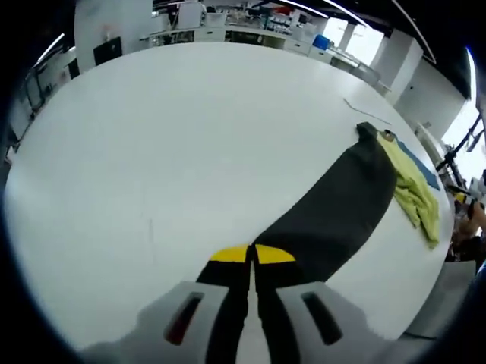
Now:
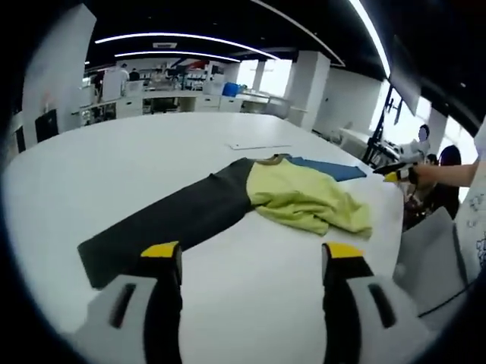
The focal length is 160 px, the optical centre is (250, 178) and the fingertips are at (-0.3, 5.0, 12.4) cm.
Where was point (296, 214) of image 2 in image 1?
[408, 198]
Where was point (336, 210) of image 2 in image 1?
[429, 212]
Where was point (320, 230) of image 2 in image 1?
[416, 222]
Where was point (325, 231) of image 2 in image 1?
[417, 225]
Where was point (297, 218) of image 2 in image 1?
[407, 202]
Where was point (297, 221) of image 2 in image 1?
[406, 204]
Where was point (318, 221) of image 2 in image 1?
[416, 213]
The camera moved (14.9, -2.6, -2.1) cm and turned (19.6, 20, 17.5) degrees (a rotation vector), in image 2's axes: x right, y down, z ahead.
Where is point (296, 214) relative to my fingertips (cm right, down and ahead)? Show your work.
Match in image 1: (408, 198)
Lens distortion: too large to triangulate
Depth by eye ≈ 29.0 cm
Right of the camera ≈ 8.7 cm
Down from the camera ≈ 6.9 cm
From the fingertips = (right, down, depth) − fingertips = (8.7, 6.9, 29.0) − (-0.3, 5.0, 12.4) = (9.0, 1.9, 16.6) cm
Between the fingers? no
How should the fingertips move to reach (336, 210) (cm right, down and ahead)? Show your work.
Match in image 1: (429, 212)
Lens distortion: too large to triangulate
Depth by eye ≈ 30.2 cm
Right of the camera ≈ 18.4 cm
Down from the camera ≈ 6.9 cm
From the fingertips = (right, down, depth) − fingertips = (18.4, 6.9, 30.2) − (-0.3, 5.0, 12.4) = (18.7, 1.9, 17.8) cm
Between the fingers? no
